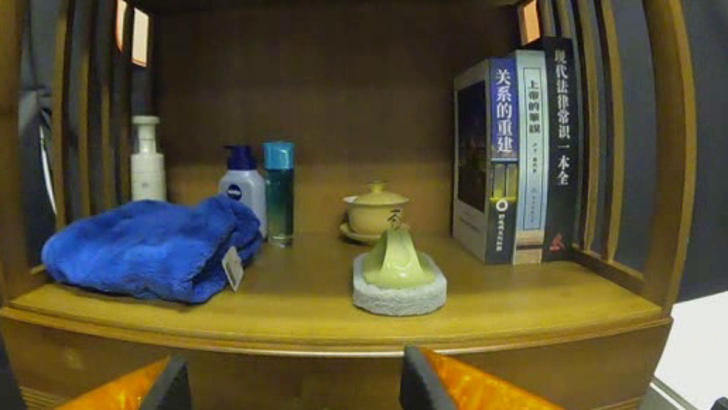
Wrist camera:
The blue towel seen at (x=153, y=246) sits 35.8 centimeters from the camera.
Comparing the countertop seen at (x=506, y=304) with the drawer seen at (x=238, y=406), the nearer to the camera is the drawer.
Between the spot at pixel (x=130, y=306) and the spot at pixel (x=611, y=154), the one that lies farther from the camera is the spot at pixel (x=611, y=154).
